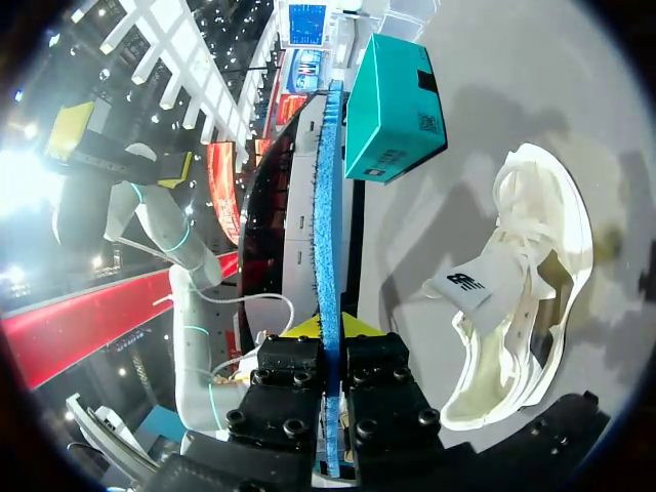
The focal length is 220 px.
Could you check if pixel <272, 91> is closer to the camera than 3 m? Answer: No
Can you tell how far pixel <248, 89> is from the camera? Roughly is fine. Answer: About 5.9 m
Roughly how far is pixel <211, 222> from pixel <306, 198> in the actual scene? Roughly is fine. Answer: About 4.8 m
